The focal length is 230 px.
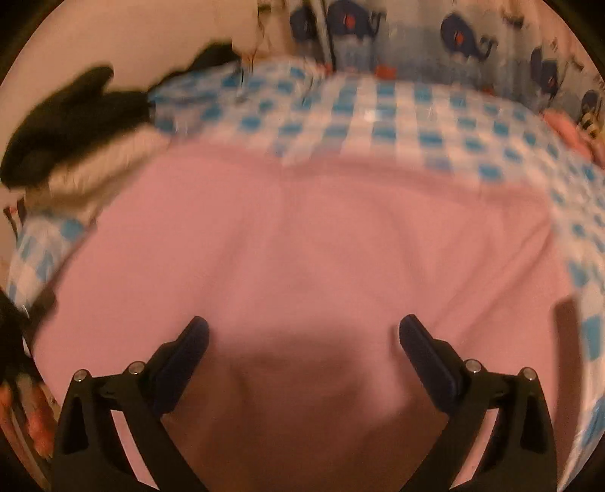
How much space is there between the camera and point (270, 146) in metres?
0.491

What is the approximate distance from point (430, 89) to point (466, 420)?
782 mm

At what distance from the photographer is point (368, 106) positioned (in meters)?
0.520

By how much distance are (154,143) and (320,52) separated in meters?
0.802

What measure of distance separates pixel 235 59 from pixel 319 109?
377mm

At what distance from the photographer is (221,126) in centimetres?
52.0

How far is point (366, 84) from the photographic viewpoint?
571mm

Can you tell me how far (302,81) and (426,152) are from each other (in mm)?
487

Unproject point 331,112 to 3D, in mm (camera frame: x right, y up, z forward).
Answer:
(76, 374, 539)

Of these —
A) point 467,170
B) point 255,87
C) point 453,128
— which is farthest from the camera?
point 255,87

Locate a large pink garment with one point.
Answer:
(303, 234)

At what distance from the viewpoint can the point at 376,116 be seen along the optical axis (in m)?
0.504

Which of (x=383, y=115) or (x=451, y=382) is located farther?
(x=383, y=115)

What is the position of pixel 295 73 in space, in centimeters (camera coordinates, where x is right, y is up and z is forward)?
(-2.7, 58.3, 59.6)

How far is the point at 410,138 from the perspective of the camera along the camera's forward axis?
0.439 metres

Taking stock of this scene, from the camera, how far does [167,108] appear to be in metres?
0.473

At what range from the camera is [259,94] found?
1.864ft

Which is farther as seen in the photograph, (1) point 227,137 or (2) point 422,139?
(1) point 227,137
